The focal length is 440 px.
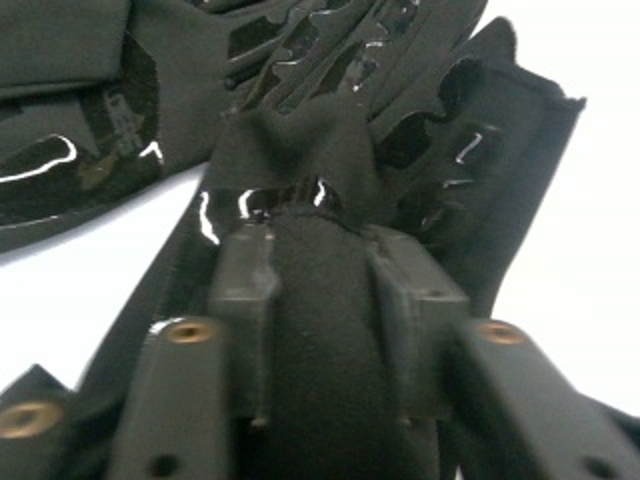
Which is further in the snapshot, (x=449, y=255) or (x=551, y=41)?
(x=551, y=41)

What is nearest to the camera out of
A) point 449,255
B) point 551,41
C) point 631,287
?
point 449,255

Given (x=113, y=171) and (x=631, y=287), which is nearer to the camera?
(x=113, y=171)

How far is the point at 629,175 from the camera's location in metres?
0.134

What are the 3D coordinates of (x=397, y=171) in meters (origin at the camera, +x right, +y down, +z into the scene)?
(0.018, -0.017, 0.108)

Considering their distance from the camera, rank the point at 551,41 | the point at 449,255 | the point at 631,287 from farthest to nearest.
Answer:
the point at 551,41
the point at 631,287
the point at 449,255

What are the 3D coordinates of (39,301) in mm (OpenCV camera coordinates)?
(-75, 16, 109)

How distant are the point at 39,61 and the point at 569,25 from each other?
178 millimetres

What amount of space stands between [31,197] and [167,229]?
0.033 metres

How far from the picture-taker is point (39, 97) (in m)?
0.110

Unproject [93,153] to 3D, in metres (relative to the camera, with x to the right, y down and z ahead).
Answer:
(-0.057, -0.022, 0.104)

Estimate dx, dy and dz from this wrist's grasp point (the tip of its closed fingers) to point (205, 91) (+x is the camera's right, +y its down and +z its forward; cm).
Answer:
(-2.9, -4.7, 0.2)

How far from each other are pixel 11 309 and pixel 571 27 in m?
0.202

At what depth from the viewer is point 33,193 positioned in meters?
0.097

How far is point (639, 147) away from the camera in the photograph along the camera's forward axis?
142 mm

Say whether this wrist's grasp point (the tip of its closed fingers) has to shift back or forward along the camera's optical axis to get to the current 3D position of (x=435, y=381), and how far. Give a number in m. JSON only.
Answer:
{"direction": "back", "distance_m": 0.046}

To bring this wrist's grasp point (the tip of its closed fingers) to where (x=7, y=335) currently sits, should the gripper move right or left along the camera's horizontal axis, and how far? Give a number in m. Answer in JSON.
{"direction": "left", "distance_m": 0.079}

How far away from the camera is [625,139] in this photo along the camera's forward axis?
0.461 feet

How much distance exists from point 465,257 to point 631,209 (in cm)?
6.3

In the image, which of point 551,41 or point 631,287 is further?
point 551,41

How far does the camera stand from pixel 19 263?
11.2 centimetres

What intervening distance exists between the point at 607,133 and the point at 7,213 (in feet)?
0.563

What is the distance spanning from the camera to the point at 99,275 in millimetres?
113

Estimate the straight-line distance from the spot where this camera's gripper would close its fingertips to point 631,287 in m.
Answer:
0.085

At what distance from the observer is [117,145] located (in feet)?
0.346

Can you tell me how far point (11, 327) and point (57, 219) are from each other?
0.112 ft

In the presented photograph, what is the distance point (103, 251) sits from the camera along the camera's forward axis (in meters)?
0.115
